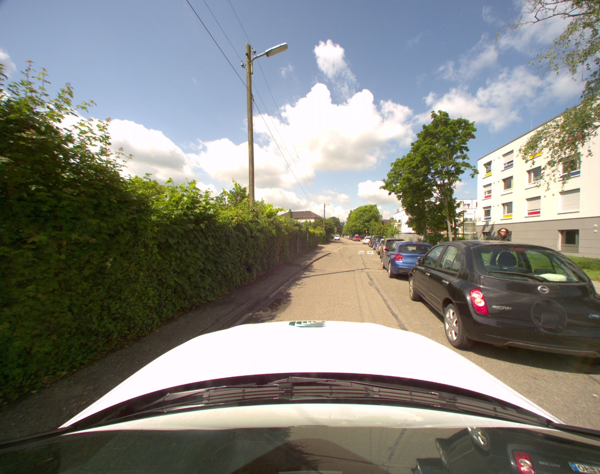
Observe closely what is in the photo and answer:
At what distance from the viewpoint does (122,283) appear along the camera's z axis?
10.1 feet

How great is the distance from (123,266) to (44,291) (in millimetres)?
926

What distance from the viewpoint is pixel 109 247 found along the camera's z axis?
112 inches

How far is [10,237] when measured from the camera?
208 centimetres

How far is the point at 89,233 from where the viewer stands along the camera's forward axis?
251cm

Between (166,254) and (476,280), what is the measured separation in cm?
475

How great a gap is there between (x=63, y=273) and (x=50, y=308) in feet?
1.27

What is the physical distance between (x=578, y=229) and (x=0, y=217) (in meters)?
29.3

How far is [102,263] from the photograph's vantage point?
8.99 feet

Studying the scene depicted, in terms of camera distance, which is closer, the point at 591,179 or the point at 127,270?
the point at 127,270

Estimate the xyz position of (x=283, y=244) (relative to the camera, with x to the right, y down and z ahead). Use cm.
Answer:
(-111, 50, 1215)

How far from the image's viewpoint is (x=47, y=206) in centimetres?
226

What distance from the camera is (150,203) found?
3.08 meters

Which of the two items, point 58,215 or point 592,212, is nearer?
point 58,215

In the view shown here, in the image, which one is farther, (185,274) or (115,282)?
(185,274)

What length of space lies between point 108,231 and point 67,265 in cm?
56

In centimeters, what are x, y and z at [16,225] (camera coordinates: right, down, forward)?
(-270, -9, 211)

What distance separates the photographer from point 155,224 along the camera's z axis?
10.9 ft

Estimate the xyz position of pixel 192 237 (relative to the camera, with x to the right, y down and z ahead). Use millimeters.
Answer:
(-2176, 27, 4381)

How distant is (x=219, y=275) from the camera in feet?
18.1

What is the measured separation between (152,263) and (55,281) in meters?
1.25

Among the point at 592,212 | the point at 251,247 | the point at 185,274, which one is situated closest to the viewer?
the point at 185,274

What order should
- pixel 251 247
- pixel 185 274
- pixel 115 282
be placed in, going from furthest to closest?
pixel 251 247 → pixel 185 274 → pixel 115 282
